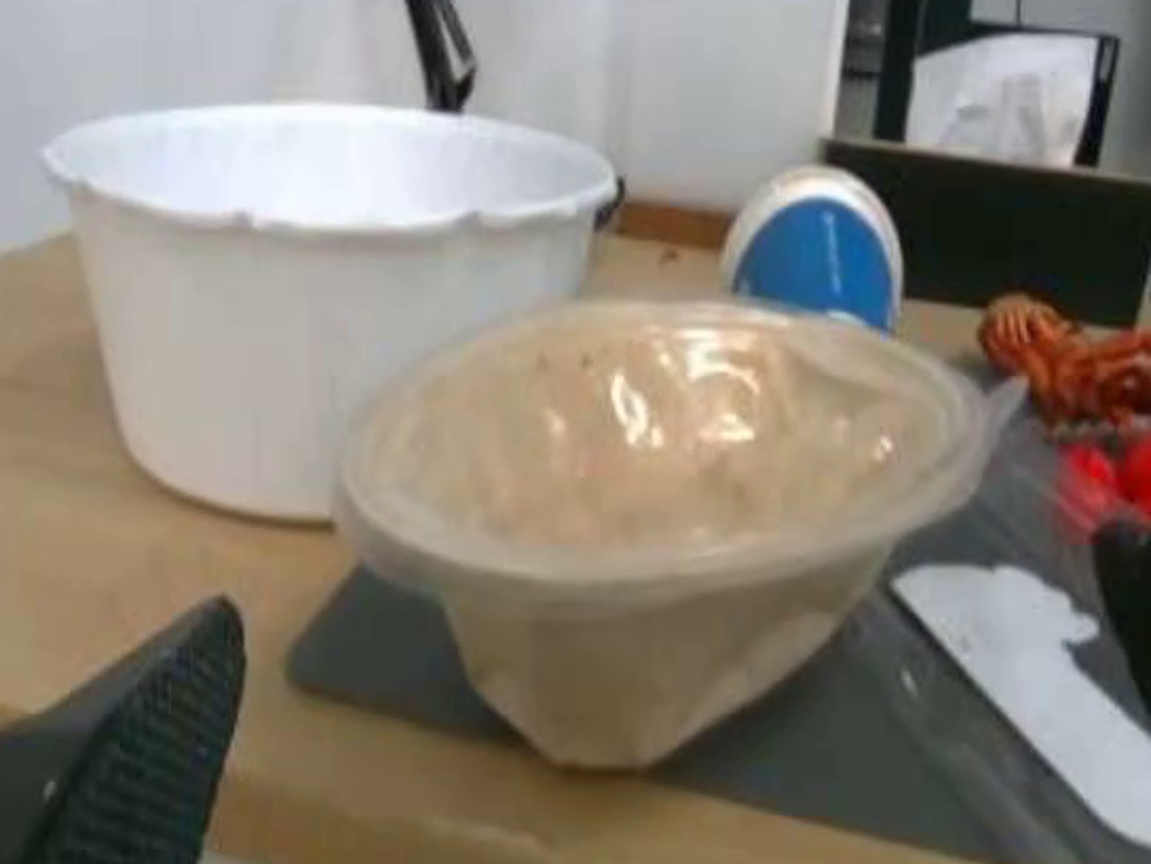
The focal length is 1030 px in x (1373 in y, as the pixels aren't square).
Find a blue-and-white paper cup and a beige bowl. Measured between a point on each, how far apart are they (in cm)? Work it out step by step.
Blue-and-white paper cup: pixel (812, 243), depth ≈ 46.1 cm
Beige bowl: pixel (643, 501), depth ≈ 33.8 cm
Difference in the image plane ≈ 12.1 cm
Depth difference = 46.1 − 33.8 = 12.3 cm
Total distance = √(difference in the image plane² + depth difference²) = √(12.1² + 12.3²) = 17.3 cm
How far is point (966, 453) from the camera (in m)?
0.279
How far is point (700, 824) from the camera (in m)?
0.264
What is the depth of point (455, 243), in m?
0.345
